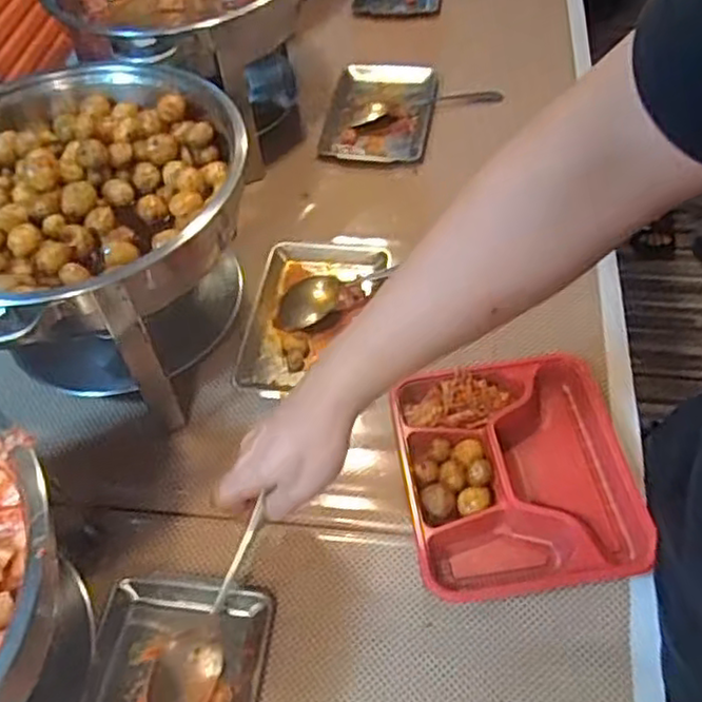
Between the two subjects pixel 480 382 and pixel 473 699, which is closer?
pixel 473 699

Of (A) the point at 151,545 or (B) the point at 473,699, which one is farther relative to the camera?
(A) the point at 151,545

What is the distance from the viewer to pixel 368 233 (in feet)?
2.767

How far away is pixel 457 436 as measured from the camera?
653 mm

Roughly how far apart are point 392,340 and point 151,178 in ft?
1.162

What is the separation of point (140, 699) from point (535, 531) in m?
0.339

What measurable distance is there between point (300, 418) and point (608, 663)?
0.307m

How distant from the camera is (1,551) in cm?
46.2

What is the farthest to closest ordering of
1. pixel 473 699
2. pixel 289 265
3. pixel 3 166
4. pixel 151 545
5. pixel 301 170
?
pixel 301 170 → pixel 289 265 → pixel 3 166 → pixel 151 545 → pixel 473 699

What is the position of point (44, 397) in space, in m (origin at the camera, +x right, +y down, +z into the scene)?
(-0.300, 0.046, 0.710)

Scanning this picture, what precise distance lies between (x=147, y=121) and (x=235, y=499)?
38.3 centimetres

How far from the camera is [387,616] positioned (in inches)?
23.36

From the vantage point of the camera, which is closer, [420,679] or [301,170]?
[420,679]

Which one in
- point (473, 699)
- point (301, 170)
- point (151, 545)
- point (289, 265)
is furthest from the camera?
point (301, 170)

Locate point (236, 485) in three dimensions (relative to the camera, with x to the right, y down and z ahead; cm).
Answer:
(-8.3, 9.7, 52.5)

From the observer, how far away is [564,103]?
403 mm

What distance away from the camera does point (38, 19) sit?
0.935 m

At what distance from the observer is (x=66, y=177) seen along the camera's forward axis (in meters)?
0.675

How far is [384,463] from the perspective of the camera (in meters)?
0.713

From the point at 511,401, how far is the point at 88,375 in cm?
41.6

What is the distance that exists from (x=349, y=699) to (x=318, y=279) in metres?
0.414

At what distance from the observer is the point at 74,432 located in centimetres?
70.9

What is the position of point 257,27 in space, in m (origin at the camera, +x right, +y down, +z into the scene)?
(-0.103, -0.358, 0.808)
